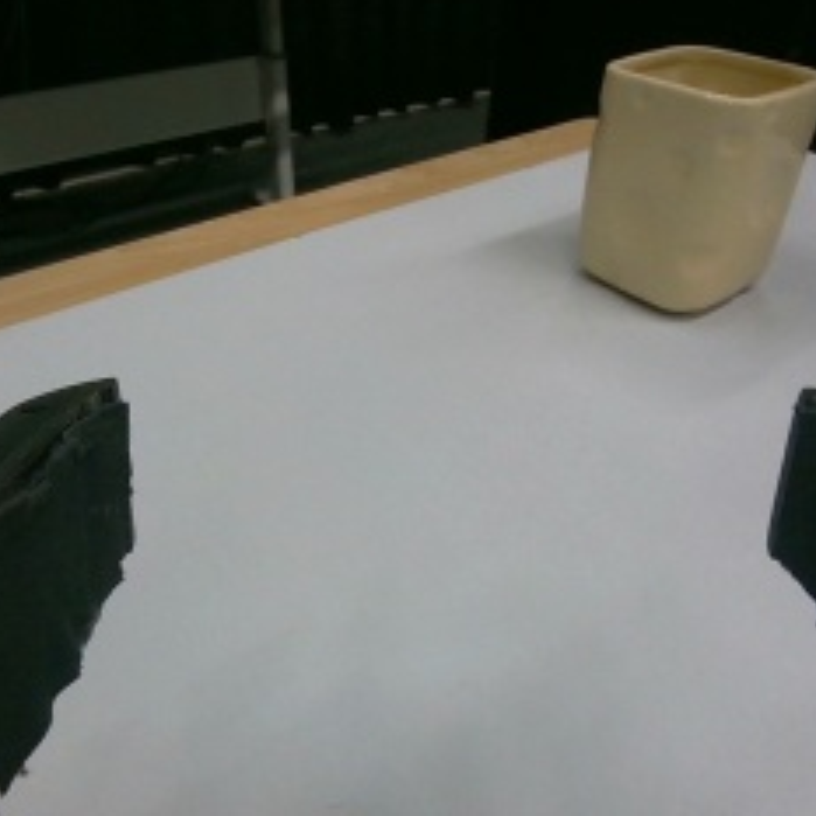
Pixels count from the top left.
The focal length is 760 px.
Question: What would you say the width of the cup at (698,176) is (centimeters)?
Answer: 9.7 centimeters

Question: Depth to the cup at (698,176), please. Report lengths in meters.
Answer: 0.344 meters

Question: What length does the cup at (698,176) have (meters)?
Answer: 0.141 meters

